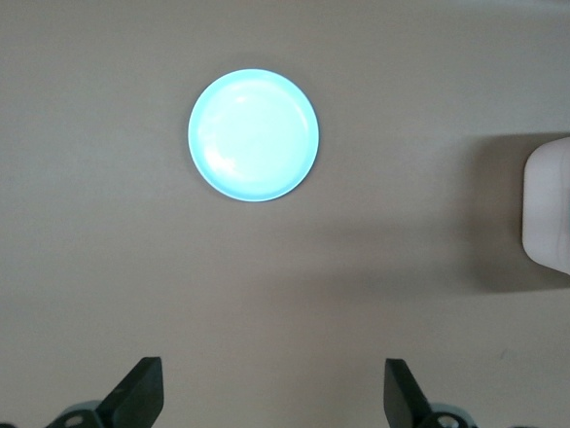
The approach depth from the fingertips to the light blue plate at 253,133 is about 40.2 centimetres.
Aiming the end effector at the light blue plate at 253,133 requires, in the camera image, a move up.
